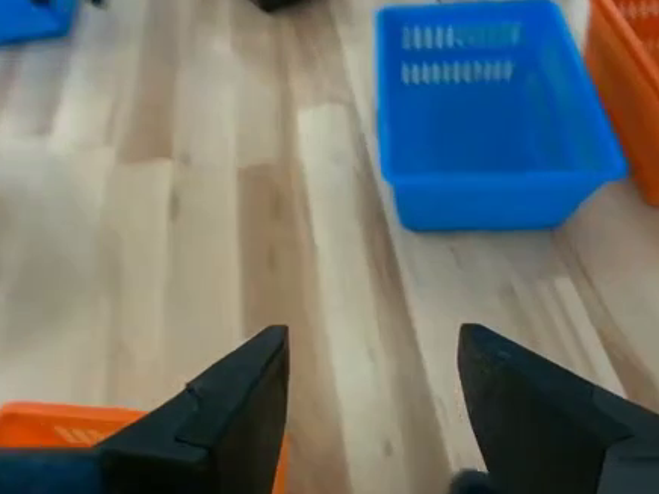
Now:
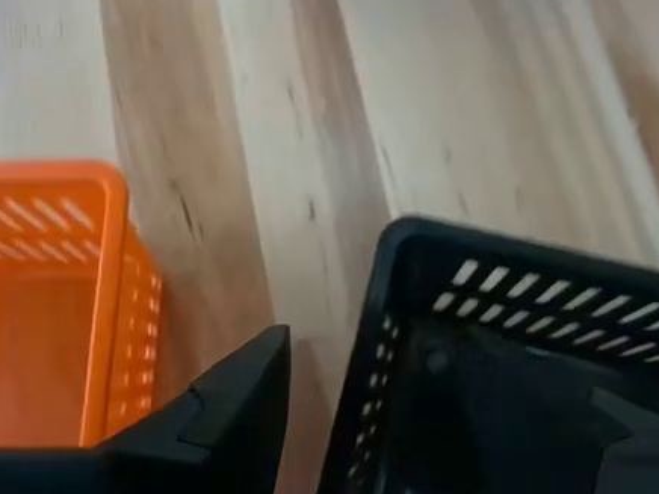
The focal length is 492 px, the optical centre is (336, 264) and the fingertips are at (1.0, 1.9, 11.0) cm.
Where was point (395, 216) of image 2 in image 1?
[451, 460]
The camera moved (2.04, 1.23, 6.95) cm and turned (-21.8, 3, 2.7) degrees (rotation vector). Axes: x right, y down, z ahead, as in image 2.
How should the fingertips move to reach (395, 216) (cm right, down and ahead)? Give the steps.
In image 1: (451, 460)
Lens distortion: small
With the camera's turn undone = (451, 460) rotated by (21.8, -3, -2.7) degrees = (421, 258)
Parallax in y = 258 − 216 = 42 px
Pixels from centre = 258 − 264 = -6 px
Depth = (focal length × move down − pixels from centre × move ahead) / parallax = (492 × 1.23 − (-6) × 6.95) / 42 = (605.16 − (-41.7)) / 42 = 646.86 / 42 = 15.4 cm
Right of the camera = (x − centre x) × depth / focal length = (395 − 336) × 15.4 / 492 = 1.8 cm
Down from the camera = (y − centre y) × depth / focal length = (216 − 264) × 15.4 / 492 = -1.5 cm
Offset = (right, down, depth) − fingertips = (1.8, -1.5, 15.4) − (1.0, 1.9, 11.0) = (0.8, -3.4, 4.4) cm
Between the fingers? no
